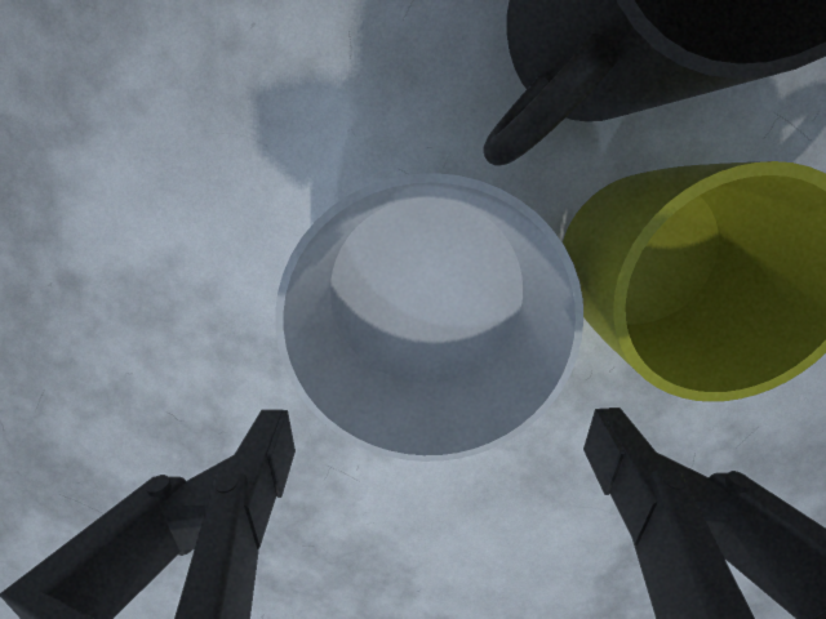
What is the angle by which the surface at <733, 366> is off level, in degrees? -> 89
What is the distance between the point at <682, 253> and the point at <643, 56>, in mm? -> 122
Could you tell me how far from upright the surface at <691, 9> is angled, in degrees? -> 89
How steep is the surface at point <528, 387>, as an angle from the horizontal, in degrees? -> 81
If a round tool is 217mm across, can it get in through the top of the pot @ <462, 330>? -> No.
